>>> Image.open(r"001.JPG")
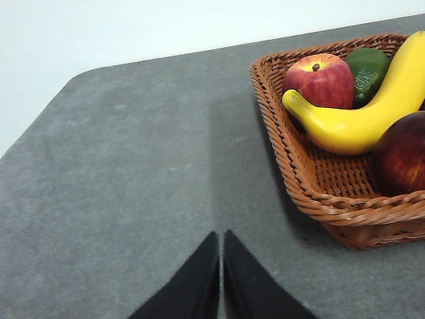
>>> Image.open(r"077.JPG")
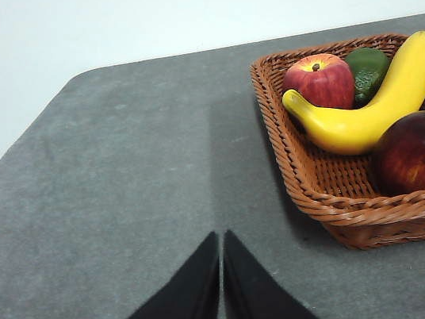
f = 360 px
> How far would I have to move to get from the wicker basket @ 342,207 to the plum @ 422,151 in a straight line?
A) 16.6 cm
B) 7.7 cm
B
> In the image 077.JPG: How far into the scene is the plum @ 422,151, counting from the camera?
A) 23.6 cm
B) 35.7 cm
A
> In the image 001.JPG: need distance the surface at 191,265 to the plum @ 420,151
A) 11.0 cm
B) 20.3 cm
B
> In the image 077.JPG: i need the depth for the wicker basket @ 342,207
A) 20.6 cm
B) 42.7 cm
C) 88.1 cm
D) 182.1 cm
A
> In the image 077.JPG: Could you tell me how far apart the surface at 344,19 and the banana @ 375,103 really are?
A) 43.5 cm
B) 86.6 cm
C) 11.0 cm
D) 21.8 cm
A
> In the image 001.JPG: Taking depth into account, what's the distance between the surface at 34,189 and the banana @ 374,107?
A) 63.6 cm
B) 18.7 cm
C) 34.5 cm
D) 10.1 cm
C
